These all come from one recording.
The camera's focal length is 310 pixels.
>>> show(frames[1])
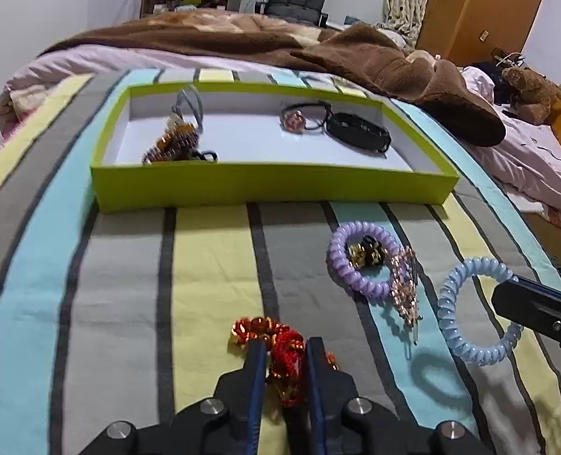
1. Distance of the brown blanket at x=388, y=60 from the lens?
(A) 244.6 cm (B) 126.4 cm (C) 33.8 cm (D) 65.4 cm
D
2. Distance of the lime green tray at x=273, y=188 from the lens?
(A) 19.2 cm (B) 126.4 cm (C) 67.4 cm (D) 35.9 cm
A
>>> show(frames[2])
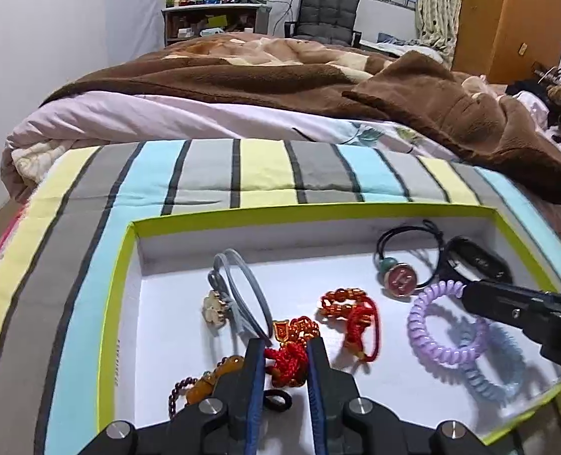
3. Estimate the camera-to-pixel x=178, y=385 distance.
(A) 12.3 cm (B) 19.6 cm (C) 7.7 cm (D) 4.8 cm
A
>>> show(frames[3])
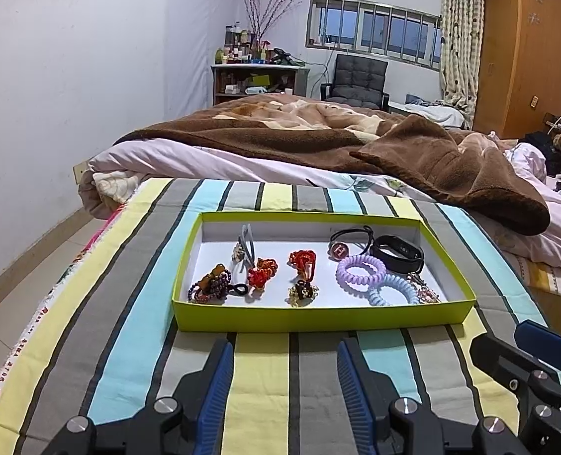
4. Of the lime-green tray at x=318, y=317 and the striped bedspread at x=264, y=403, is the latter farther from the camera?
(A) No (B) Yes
A
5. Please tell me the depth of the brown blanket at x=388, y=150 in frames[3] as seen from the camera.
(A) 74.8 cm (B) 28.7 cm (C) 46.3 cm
A
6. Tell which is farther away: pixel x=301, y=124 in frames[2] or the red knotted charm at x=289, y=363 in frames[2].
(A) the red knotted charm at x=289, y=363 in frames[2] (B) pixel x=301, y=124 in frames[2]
B
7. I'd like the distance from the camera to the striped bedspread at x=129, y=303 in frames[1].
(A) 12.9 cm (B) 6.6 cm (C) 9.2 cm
A
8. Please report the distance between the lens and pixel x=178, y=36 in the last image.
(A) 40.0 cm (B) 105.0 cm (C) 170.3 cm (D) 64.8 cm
C
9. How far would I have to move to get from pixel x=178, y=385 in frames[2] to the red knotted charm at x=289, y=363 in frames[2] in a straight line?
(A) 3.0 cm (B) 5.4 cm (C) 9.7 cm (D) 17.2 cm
B
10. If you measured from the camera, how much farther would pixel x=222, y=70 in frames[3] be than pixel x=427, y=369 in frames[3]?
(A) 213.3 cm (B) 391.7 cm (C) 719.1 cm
A
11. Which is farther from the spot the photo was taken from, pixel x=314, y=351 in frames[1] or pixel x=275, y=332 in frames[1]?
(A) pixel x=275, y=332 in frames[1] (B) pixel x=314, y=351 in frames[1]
A
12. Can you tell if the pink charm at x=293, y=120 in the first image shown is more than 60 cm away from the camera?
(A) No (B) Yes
A
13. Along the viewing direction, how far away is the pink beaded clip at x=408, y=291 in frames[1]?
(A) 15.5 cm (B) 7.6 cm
A
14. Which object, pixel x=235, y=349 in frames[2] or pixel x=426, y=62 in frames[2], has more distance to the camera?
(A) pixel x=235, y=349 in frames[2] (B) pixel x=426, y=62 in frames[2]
B
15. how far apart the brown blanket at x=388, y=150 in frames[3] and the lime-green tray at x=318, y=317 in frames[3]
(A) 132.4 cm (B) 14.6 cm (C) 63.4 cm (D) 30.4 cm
C
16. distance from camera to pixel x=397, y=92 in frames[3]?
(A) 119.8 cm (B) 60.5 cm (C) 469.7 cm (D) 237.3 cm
D
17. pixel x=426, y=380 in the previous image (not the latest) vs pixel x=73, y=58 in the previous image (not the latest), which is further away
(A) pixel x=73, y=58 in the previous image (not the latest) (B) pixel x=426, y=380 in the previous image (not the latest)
A
